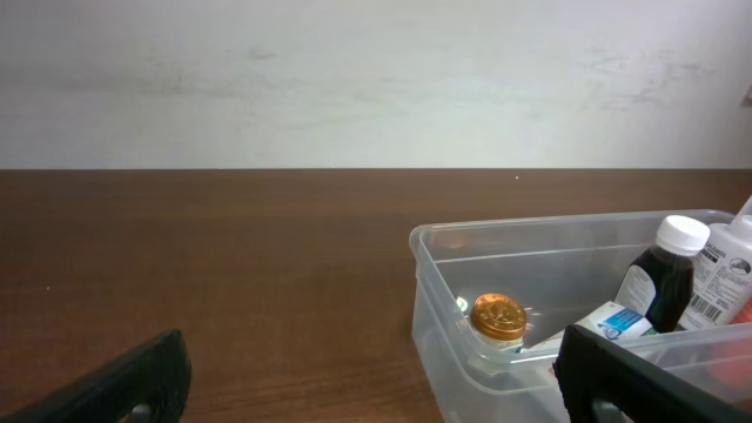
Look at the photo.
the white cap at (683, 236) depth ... 29.1 centimeters
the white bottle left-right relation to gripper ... right
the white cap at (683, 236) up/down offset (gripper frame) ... 7.3 centimeters down
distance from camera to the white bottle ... 31.8 centimeters
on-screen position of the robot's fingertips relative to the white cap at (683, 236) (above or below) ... below
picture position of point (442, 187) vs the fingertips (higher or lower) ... higher
